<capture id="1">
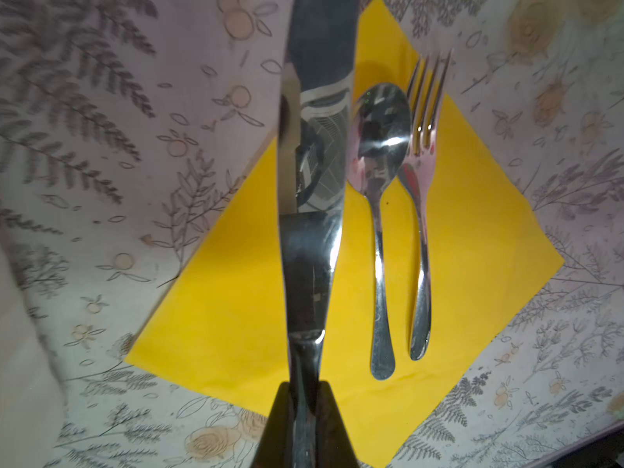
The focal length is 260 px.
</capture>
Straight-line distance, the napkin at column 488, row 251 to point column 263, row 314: 14 centimetres.
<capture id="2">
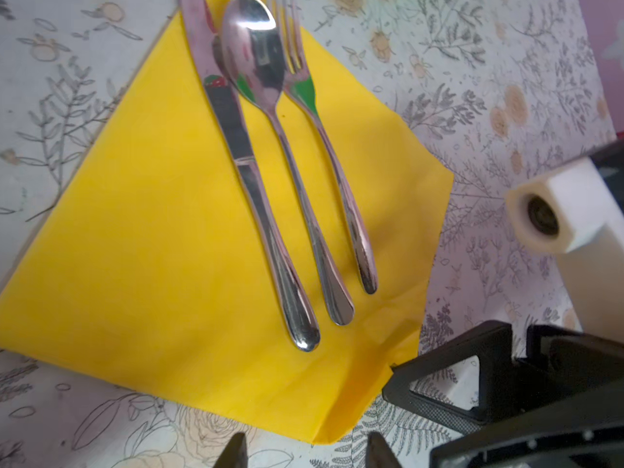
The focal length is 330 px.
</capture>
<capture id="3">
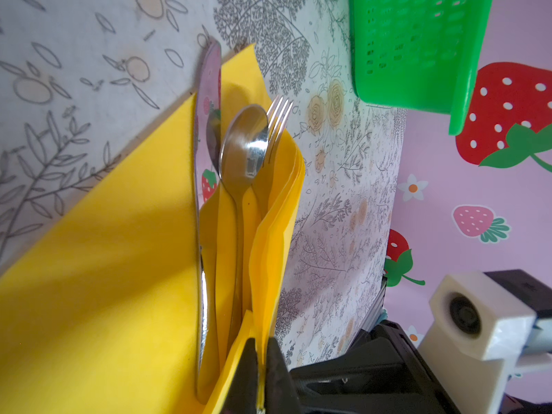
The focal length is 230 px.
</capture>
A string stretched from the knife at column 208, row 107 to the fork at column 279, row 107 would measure 6 centimetres.
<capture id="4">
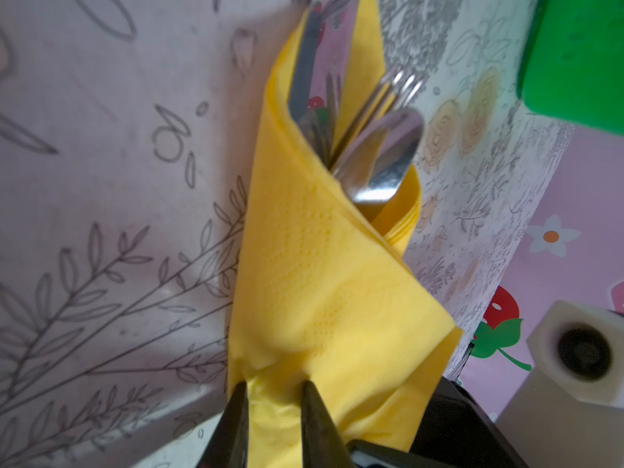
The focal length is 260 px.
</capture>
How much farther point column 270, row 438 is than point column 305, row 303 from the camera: 2 centimetres.
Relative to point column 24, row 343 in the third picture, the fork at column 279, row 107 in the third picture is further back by 9 centimetres.
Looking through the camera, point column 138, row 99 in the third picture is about 9 centimetres away.
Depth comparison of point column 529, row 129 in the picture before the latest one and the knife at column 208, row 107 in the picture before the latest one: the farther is point column 529, row 129 in the picture before the latest one.
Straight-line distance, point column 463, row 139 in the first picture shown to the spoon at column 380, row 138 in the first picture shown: 6 centimetres.
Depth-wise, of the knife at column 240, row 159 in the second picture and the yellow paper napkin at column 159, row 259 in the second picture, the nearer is the yellow paper napkin.
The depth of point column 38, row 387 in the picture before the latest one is 7 centimetres.
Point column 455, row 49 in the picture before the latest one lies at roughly 19 centimetres from the camera.
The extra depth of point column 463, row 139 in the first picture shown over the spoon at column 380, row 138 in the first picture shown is 3 centimetres.
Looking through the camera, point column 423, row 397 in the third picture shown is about 14 centimetres away.
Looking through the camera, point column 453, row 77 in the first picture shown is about 13 centimetres away.
